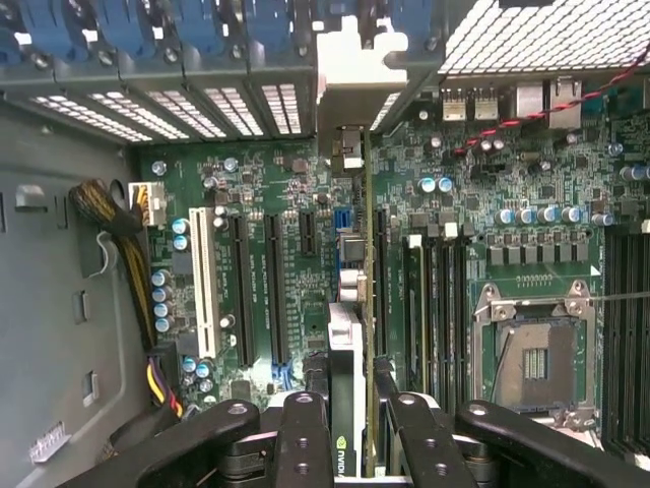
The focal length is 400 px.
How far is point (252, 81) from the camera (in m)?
0.133
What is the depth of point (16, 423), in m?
0.137
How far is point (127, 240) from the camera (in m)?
0.207
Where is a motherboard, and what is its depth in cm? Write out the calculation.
Location: (493, 229)
Opposite edges: (153, 276), (607, 263)
Apparent span = √((607 - 153)² + (276 - 263)²) = 454 px
Actual span ≈ 27.1 cm
Distance = focal length · actual span / apparent span = 400 · 27.1 / 454 = 23.9 cm
